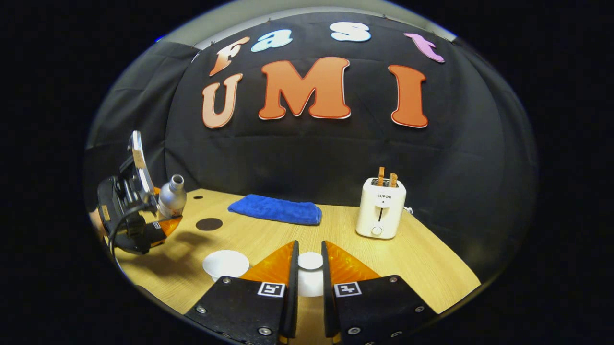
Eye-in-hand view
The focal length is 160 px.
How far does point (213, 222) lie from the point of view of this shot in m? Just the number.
0.45
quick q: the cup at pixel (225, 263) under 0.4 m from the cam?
Yes
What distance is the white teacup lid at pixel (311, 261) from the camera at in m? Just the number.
0.11
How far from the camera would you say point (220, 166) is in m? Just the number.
0.75
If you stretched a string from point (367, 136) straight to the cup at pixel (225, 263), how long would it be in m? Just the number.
0.59
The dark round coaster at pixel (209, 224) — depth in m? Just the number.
0.43
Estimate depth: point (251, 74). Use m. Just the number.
0.57
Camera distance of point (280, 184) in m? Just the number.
0.69
